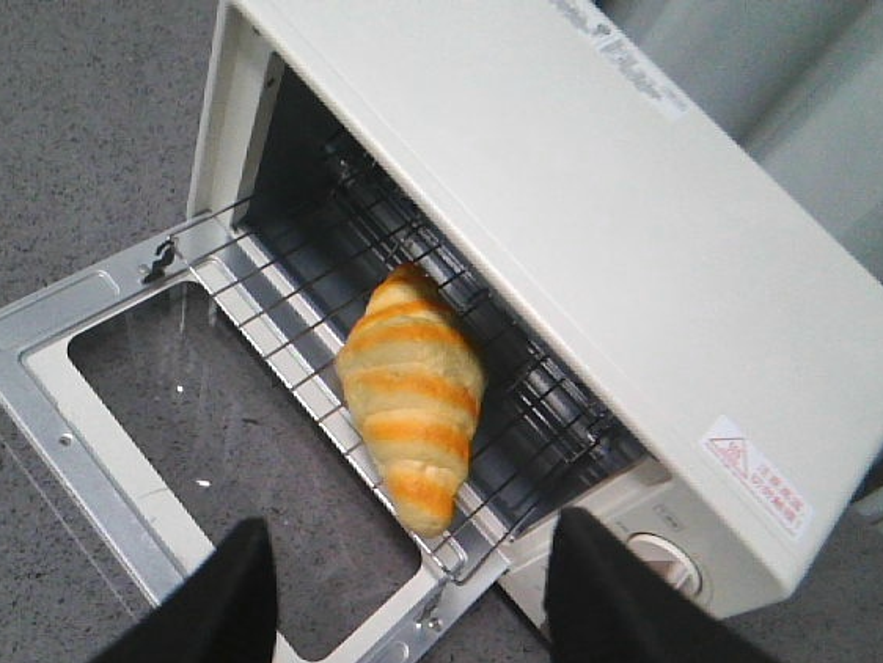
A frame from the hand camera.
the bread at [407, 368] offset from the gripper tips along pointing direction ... 10.2 inches
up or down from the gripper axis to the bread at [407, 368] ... down
